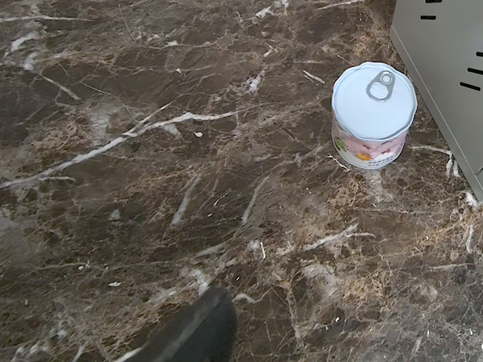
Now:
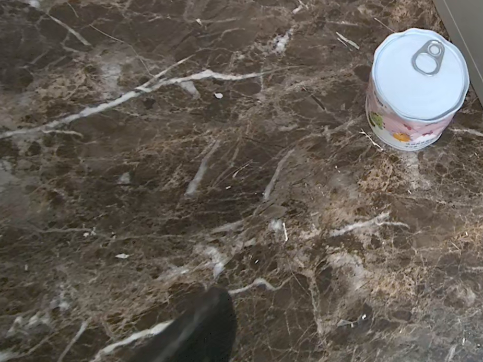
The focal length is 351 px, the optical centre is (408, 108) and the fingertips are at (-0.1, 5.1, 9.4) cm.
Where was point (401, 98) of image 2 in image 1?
[358, 122]
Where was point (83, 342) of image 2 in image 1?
out of view
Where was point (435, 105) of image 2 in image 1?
[388, 125]
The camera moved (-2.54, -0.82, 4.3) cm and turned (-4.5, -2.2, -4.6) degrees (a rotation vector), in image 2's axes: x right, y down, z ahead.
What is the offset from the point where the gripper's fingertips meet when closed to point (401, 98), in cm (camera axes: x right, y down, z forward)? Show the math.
Same point in image 1: (358, 122)
Lens distortion: small
Without the rotation = (358, 122) rotated by (4.5, 2.2, 4.6) degrees = (372, 91)
Parallax in x = 372 - 401 = -29 px
Pixels from centre = 372 - 408 = -36 px
Depth = (focal length * move right - pixels from centre * move ahead) / parallax = (351 * (-2.54) - (-36) * 4.3) / (-29) = (-891.54 - (-154.8)) / (-29) = -736.74 / (-29) = 25.4 cm
Right of the camera = (x - centre x) * depth / focal length = (401 - 408) * 25.4 / 351 = -0.5 cm
Down from the camera = (y - centre y) * depth / focal length = (98 - 108) * 25.4 / 351 = -0.7 cm
From the fingertips = (right, down, depth) - fingertips = (-0.5, -0.7, 25.4) - (-0.1, 5.1, 9.4) = (-0.4, -5.8, 16.0) cm
Between the fingers? no
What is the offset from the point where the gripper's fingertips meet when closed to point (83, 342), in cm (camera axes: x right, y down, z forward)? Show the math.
Same point in image 1: out of view, so can't triangulate
Depth by eye ~ 21.3 cm
Right of the camera ~ -19.8 cm
Down from the camera ~ 13.3 cm
From the fingertips = (right, down, depth) - fingertips = (-19.8, 13.3, 21.3) - (-0.1, 5.1, 9.4) = (-19.7, 8.2, 11.9) cm
Between the fingers? no
